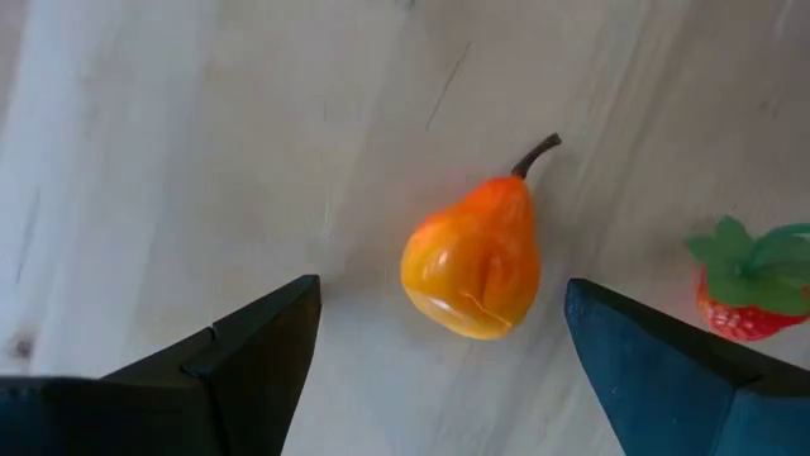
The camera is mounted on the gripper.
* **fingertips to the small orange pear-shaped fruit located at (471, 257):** 3.1cm
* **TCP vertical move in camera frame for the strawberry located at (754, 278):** up
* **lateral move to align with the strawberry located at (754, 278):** right: 7.0cm
